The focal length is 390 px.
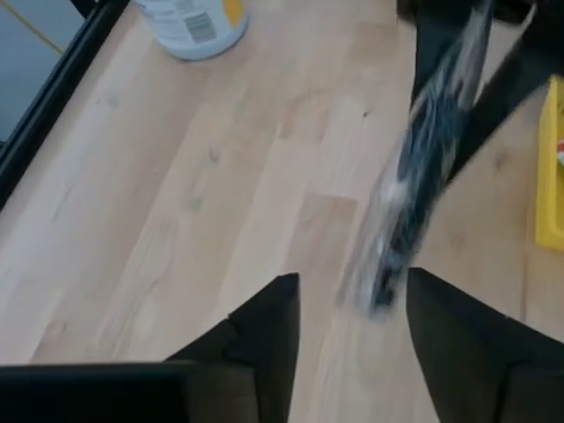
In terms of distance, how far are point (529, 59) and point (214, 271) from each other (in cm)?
27.5

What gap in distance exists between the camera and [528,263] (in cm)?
28.3

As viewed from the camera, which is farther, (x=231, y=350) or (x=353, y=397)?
(x=353, y=397)

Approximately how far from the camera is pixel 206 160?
1.258ft

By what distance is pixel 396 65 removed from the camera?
0.385 meters

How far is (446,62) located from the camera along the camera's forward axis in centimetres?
12.7

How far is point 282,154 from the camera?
36.9 centimetres

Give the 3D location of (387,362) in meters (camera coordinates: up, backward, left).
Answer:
(-0.111, -0.278, -0.078)

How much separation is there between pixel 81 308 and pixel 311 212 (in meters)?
0.215

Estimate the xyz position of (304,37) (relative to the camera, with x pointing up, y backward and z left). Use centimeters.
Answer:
(19.0, -42.4, -2.5)

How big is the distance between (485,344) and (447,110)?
8.4 centimetres

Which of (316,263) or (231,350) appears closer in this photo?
(231,350)

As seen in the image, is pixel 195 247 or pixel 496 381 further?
pixel 195 247

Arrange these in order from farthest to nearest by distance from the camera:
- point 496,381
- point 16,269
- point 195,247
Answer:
point 16,269, point 195,247, point 496,381

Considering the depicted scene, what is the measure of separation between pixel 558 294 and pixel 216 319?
264 mm

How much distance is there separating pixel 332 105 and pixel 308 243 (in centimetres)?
14.4

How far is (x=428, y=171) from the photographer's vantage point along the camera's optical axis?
11.2 centimetres

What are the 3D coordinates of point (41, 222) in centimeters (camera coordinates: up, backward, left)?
(-1.1, -39.2, 23.1)

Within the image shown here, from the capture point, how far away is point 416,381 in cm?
26.9

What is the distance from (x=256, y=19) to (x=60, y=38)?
5.729 ft

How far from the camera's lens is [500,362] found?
0.057 metres

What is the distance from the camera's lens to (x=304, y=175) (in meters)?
0.355

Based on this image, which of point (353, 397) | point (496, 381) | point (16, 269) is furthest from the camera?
point (16, 269)
